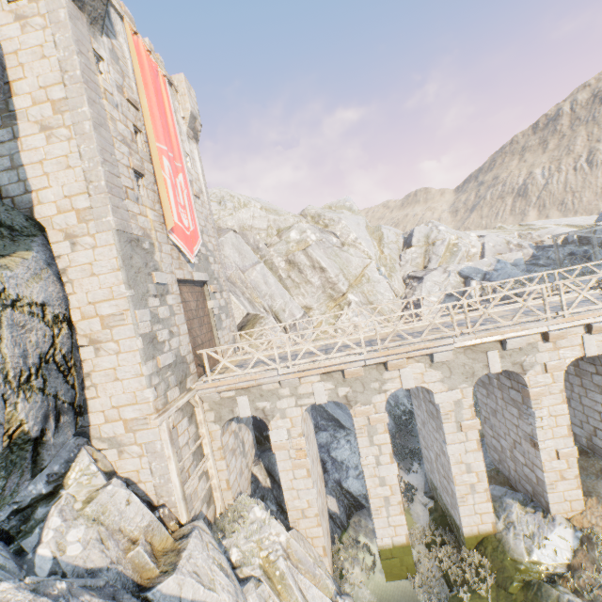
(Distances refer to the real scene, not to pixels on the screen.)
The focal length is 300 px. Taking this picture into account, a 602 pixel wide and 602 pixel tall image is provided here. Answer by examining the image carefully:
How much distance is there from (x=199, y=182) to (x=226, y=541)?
1573 cm

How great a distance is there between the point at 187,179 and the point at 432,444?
52.4 feet

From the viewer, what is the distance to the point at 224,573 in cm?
768

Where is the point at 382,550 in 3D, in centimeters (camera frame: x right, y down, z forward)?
(292, 896, 1080)

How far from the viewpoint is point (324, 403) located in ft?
59.7

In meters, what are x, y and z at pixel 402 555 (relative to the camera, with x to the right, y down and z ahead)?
(3.61, 9.09, 10.76)

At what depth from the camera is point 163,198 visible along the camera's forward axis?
11031 millimetres

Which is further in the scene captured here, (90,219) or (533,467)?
(533,467)

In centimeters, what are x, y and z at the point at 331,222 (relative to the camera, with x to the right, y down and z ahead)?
(325, -834, 3197)

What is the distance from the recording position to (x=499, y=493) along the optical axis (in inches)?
483

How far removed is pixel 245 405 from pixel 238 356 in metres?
4.44

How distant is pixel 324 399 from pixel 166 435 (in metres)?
5.09

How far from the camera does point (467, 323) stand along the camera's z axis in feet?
32.8

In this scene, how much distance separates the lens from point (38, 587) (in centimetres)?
476

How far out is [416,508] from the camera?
13688 millimetres

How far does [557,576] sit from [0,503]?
1445cm

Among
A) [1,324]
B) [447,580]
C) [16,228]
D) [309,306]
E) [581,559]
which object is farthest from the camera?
[309,306]

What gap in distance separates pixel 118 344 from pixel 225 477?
6300mm

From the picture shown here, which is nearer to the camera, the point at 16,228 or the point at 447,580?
the point at 16,228

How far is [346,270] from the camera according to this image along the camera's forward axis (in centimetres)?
2800

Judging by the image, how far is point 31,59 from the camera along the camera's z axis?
26.9 feet

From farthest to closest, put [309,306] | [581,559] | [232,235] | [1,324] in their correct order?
[309,306]
[232,235]
[581,559]
[1,324]

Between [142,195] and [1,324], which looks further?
[142,195]
